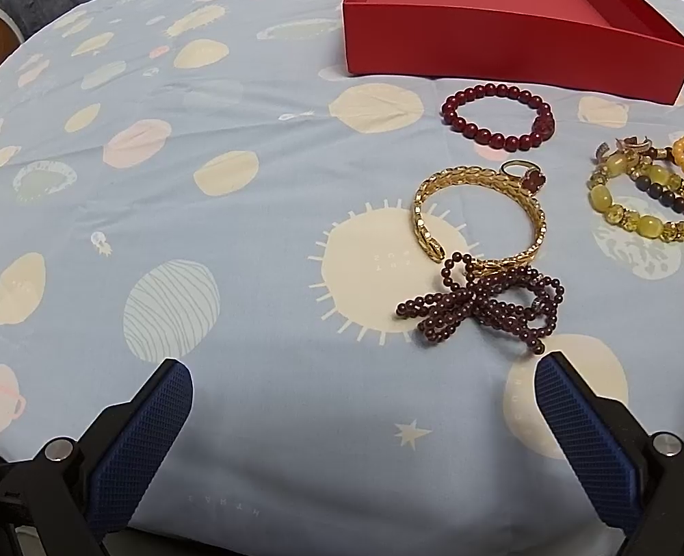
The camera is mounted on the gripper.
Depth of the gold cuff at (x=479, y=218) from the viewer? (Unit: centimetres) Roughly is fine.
Around 18 cm
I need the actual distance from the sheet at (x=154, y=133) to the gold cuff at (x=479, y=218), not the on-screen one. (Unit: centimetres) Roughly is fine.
Around 20 cm
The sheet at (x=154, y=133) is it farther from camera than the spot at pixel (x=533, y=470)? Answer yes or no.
Yes
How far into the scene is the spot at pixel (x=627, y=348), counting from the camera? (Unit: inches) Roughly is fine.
Around 5 in
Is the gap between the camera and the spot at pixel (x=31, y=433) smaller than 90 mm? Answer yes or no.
No
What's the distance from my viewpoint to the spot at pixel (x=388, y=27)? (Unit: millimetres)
Around 212 mm
